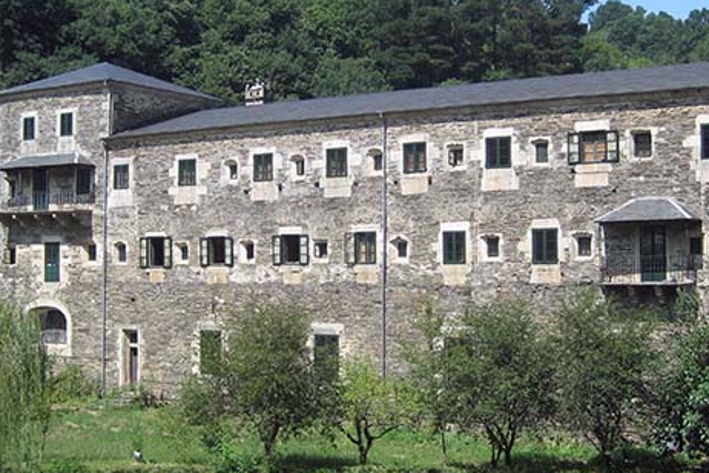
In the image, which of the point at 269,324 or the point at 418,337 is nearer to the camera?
the point at 269,324

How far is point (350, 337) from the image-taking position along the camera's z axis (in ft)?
104

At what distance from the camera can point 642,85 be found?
2799 centimetres

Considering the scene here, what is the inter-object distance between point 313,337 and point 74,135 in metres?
11.7

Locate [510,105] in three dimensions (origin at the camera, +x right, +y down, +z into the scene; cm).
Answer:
(424, -357, 2936)

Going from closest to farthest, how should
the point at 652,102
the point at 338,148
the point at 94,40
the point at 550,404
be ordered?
the point at 550,404 → the point at 652,102 → the point at 338,148 → the point at 94,40

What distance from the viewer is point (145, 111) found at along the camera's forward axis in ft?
125

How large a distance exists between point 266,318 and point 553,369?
23.3 feet

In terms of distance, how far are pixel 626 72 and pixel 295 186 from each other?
1038 centimetres

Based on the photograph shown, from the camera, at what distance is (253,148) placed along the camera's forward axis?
33839 mm

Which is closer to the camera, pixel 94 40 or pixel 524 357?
pixel 524 357

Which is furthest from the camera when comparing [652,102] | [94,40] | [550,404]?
[94,40]

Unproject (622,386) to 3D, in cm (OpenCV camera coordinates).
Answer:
(560, 313, 2261)

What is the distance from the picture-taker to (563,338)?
23251 millimetres

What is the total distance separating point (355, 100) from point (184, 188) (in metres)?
6.21

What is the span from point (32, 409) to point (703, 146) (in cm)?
1682

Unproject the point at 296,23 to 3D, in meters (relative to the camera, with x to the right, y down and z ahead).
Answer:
(-4.08, -15.08, 76.91)

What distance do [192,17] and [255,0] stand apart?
4.91m

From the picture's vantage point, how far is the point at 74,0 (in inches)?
2739

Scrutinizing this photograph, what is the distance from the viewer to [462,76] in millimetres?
65056

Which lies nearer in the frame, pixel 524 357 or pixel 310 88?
pixel 524 357

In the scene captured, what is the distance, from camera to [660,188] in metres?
27.3

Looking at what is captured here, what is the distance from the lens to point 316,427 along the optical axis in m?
26.0
